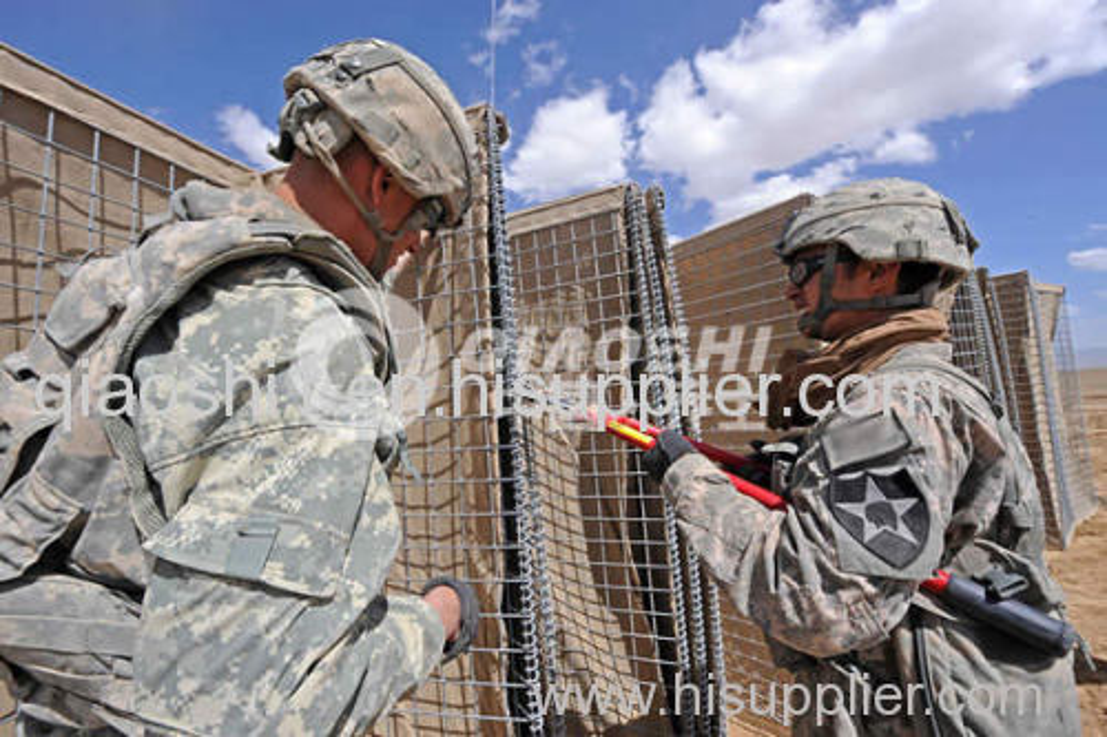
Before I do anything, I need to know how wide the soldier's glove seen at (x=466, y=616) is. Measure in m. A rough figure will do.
0.09
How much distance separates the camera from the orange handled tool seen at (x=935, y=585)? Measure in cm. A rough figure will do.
98
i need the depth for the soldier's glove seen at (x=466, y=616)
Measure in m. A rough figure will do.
0.85
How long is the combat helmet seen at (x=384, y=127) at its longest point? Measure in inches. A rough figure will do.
11
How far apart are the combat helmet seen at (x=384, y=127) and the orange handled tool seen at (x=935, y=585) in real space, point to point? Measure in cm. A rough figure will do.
99
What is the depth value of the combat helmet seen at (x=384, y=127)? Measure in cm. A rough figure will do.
84
